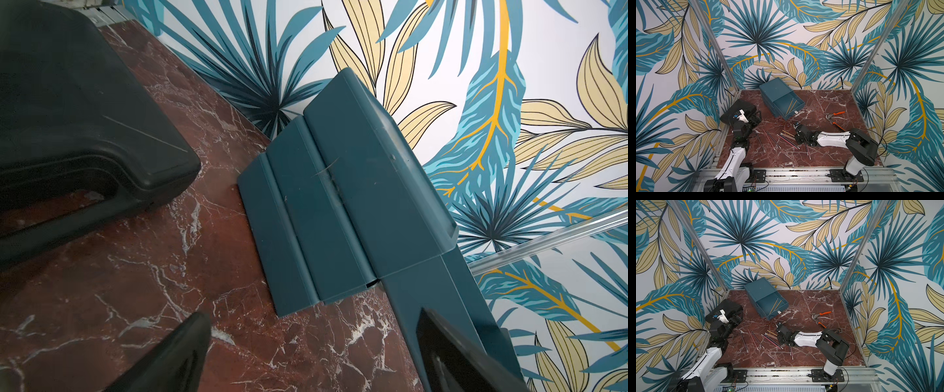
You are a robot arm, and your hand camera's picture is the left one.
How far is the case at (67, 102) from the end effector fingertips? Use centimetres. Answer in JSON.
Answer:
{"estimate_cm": 23.4}
